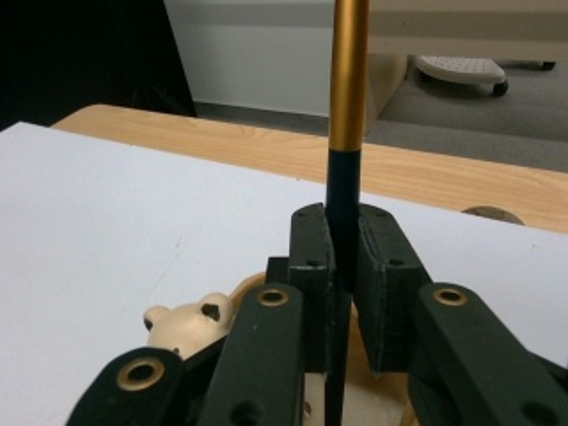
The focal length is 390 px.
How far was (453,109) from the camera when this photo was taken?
4.977 feet

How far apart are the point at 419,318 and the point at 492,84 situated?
1876 mm

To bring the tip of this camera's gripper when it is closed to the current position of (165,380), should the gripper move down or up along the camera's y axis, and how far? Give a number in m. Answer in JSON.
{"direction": "down", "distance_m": 0.017}

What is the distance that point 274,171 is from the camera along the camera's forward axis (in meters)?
0.363

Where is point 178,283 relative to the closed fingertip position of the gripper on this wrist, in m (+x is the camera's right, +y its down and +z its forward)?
(-0.083, 0.039, 0.142)

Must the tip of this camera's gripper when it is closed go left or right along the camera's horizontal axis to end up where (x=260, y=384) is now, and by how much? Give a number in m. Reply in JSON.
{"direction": "left", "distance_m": 0.019}

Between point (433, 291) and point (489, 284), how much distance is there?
16.8 cm

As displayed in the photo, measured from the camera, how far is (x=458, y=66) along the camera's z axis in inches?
60.80

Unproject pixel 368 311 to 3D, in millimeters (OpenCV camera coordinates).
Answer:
(19, 22, 85)

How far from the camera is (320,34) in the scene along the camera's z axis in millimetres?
1277

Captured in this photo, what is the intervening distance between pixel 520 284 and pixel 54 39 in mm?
1254

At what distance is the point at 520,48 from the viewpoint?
1067mm

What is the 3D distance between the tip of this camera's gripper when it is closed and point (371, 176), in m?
0.233

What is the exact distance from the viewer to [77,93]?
116.0 cm

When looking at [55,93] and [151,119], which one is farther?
[55,93]

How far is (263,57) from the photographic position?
1.420 meters

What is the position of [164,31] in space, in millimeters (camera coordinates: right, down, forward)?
(-418, -637, 1371)

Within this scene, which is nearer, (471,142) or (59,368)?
(59,368)

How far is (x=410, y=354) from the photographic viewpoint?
0.253ft

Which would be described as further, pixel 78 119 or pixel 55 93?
pixel 55 93

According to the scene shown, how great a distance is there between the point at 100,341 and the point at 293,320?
0.204 meters

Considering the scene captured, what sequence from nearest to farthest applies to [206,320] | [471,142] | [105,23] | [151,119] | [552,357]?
[206,320]
[552,357]
[151,119]
[105,23]
[471,142]

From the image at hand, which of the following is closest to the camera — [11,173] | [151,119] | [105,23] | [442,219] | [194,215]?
[442,219]

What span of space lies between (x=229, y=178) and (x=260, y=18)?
118.7 centimetres

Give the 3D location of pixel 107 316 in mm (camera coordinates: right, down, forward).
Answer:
(-108, 64, 243)

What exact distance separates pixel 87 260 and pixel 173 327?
9.15 inches

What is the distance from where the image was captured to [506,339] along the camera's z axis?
2.27 inches
